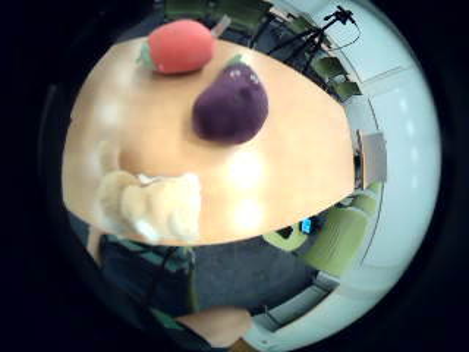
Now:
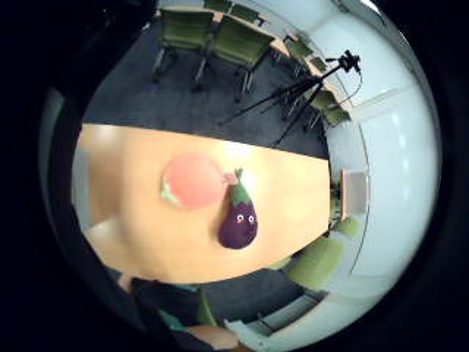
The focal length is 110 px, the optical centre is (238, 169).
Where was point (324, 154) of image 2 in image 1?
hidden
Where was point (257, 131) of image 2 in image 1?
hidden
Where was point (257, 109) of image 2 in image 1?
hidden
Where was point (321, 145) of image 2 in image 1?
hidden
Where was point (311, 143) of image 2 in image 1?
hidden
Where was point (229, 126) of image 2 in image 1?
hidden
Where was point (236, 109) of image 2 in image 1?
hidden
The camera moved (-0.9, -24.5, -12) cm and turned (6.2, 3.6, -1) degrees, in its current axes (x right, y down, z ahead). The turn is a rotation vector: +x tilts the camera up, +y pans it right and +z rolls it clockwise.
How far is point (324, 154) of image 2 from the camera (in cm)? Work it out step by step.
Match in image 1: hidden, so can't triangulate
Depth ≈ 206.4 cm
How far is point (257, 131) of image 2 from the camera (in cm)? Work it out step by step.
Match in image 1: hidden, so can't triangulate
Depth ≈ 130.5 cm
